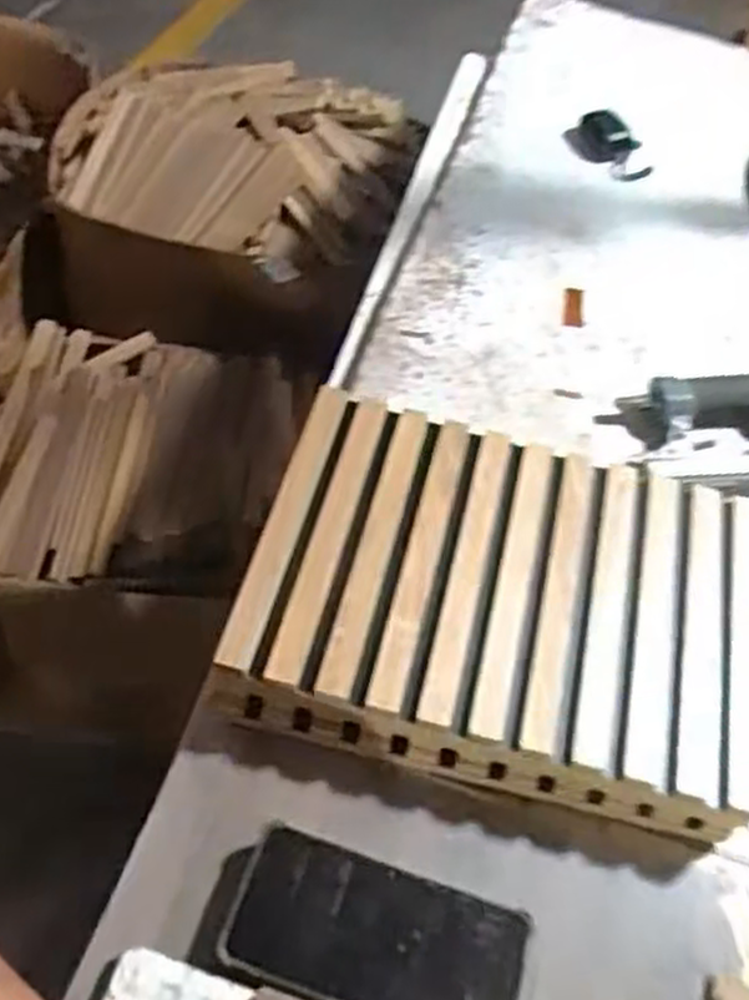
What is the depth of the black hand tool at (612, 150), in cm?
102.5
